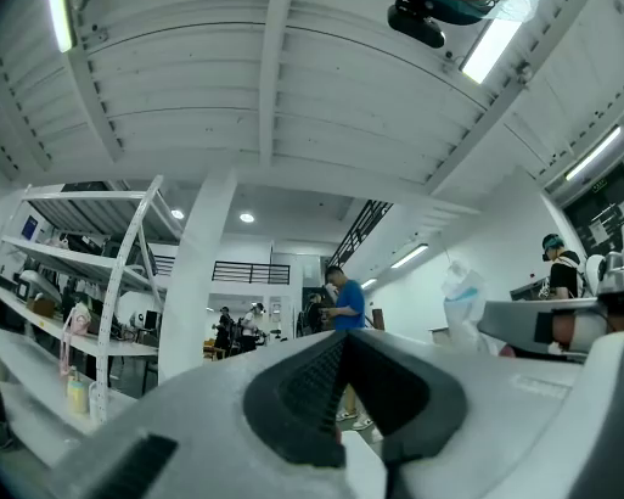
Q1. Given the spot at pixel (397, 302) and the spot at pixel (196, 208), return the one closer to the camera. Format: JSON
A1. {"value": "spot at pixel (196, 208)"}

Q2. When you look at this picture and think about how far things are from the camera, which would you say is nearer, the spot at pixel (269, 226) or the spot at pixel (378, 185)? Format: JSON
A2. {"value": "spot at pixel (378, 185)"}

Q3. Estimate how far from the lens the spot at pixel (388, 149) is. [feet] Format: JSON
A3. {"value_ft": 5.5}

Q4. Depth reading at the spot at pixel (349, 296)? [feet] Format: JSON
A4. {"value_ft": 5.7}

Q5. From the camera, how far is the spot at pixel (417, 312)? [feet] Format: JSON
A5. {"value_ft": 11.9}

